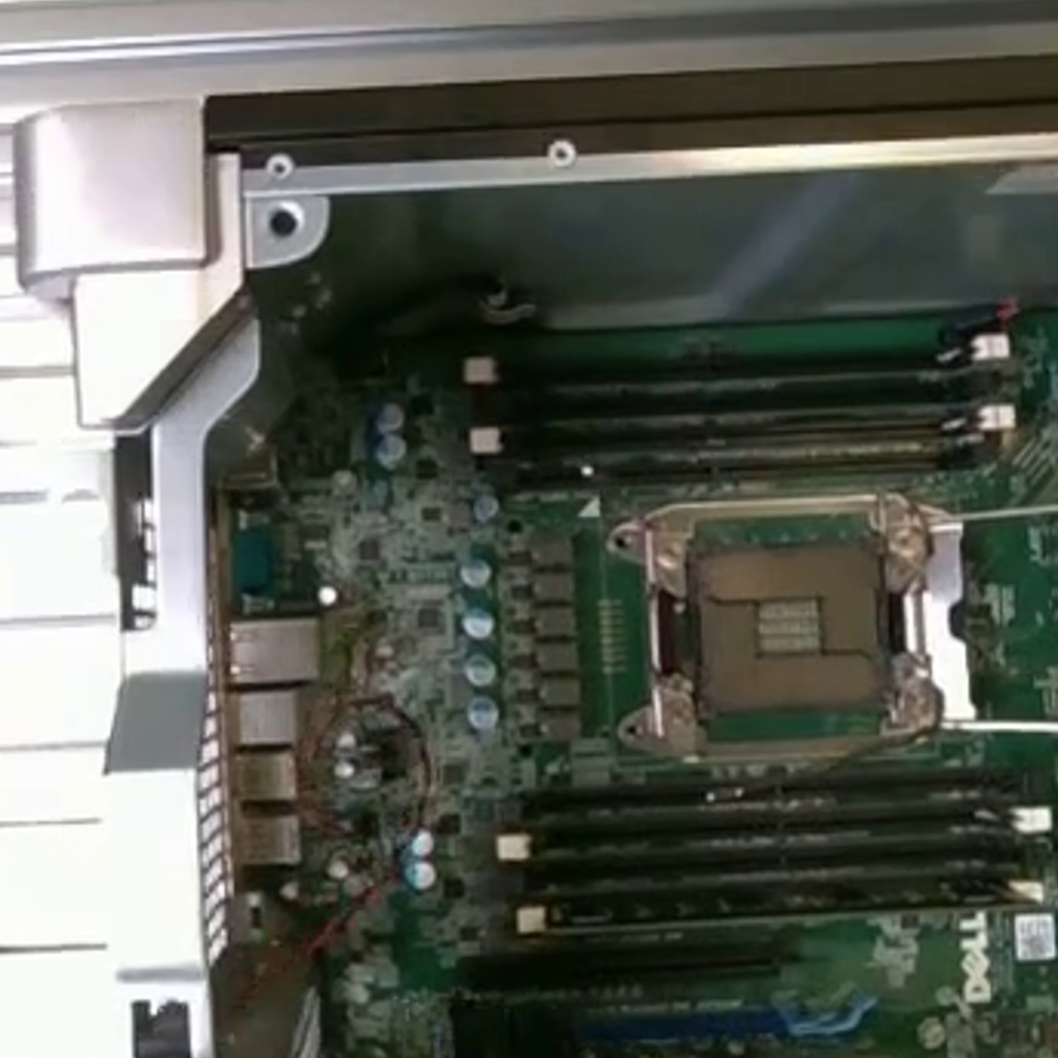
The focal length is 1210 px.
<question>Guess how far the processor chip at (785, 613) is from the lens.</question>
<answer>About 36.1 centimetres</answer>
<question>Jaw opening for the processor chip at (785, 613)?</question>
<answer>About 5.6 centimetres</answer>
